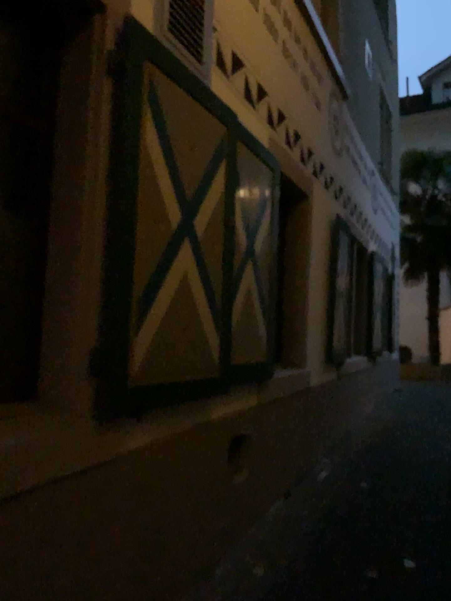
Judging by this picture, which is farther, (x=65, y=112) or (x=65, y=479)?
(x=65, y=112)

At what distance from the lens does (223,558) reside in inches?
111

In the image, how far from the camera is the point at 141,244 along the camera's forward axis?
2.03 m

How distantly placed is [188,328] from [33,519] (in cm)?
101

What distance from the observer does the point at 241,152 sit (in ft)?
9.59

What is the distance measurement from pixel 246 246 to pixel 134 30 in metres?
1.35

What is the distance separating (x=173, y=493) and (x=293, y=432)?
6.27 feet

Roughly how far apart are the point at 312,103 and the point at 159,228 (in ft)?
10.6

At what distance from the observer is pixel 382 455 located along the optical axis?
4.88 m

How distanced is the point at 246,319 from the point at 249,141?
1.08m

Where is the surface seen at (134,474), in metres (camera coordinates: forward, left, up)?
(2.05, 0.37, -0.73)

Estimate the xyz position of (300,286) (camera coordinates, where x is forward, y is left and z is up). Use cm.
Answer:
(434, -65, 6)

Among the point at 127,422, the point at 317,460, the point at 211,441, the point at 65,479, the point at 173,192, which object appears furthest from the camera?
the point at 317,460

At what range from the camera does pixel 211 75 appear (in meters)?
2.72

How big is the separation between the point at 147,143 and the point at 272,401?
2.19m

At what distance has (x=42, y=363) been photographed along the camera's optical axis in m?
1.86

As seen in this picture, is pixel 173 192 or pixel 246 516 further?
pixel 246 516

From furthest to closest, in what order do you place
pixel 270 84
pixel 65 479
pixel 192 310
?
1. pixel 270 84
2. pixel 192 310
3. pixel 65 479

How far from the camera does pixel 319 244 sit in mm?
4742

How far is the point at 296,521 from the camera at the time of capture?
3342 millimetres

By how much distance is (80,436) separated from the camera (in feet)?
5.72

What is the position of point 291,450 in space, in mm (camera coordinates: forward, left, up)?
(4012, -530, -1245)

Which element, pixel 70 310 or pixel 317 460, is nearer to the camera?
pixel 70 310
